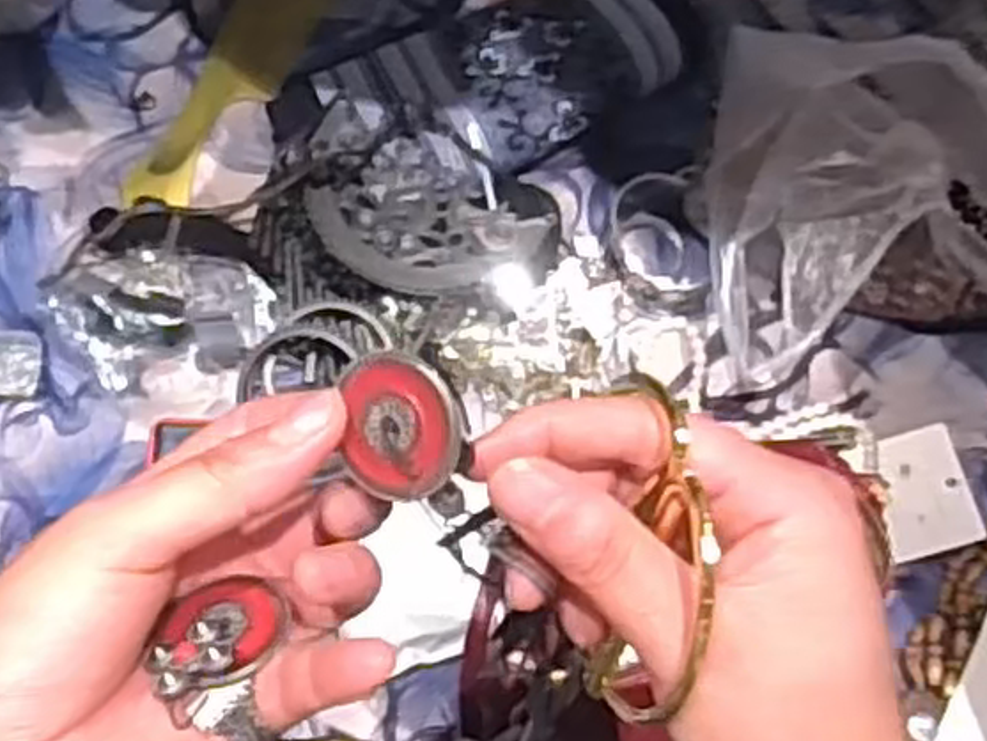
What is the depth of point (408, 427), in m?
0.267
